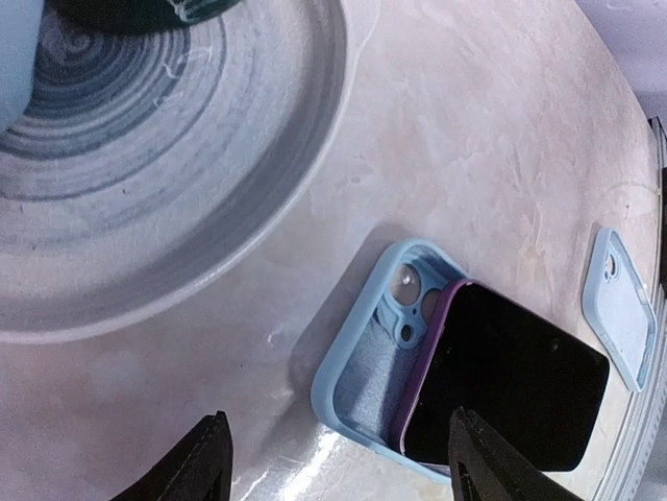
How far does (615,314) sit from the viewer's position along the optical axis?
219 mm

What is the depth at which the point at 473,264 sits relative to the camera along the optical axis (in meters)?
0.158

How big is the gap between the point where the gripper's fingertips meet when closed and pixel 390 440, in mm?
35

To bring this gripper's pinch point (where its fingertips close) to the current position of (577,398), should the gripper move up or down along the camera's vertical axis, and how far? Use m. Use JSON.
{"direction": "down", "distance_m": 0.029}

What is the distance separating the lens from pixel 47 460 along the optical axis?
0.251 feet

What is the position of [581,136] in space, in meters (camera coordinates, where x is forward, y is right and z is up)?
(0.232, 0.191, 0.089)

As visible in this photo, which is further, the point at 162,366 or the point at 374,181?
the point at 374,181

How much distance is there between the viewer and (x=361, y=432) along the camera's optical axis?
0.370 feet

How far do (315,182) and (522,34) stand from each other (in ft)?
0.725

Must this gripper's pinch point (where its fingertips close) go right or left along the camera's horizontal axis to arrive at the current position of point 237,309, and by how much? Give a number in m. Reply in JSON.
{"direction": "left", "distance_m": 0.032}

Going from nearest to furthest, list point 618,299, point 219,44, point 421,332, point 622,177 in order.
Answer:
point 219,44 → point 421,332 → point 618,299 → point 622,177

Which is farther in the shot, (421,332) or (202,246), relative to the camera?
(421,332)

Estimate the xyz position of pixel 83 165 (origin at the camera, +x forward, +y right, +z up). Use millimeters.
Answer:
(87, -72, 24)

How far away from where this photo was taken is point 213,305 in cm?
10.8

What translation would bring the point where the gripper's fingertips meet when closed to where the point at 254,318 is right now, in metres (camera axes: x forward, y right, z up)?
(0.019, -0.026, 0.029)

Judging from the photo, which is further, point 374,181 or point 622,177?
point 622,177

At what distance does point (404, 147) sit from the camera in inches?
5.85

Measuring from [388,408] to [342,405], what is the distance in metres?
0.018

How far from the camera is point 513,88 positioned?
0.642 ft

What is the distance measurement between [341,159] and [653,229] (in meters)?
0.391

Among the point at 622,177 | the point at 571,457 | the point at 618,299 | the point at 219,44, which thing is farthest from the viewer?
the point at 622,177

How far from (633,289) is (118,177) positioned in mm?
351

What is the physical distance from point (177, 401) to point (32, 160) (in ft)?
0.277

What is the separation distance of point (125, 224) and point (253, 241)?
0.038 meters

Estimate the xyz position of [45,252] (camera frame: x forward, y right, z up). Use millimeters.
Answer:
(80, -80, 0)

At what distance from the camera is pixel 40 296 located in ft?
0.251

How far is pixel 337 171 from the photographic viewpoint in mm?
133
